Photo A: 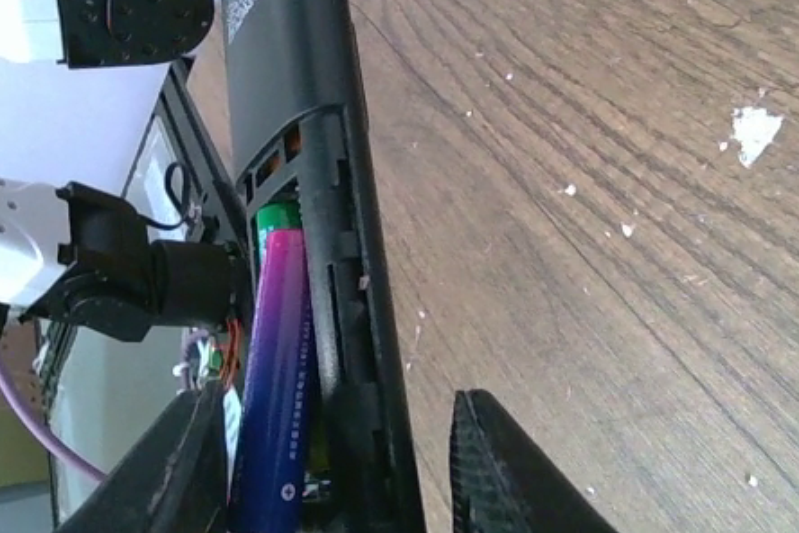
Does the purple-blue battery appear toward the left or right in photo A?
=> left
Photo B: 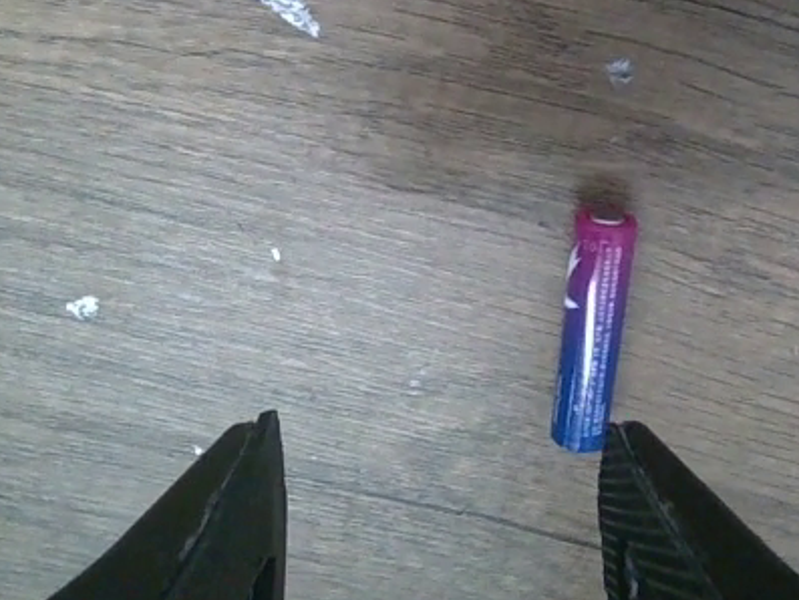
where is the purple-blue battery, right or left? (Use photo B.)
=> right
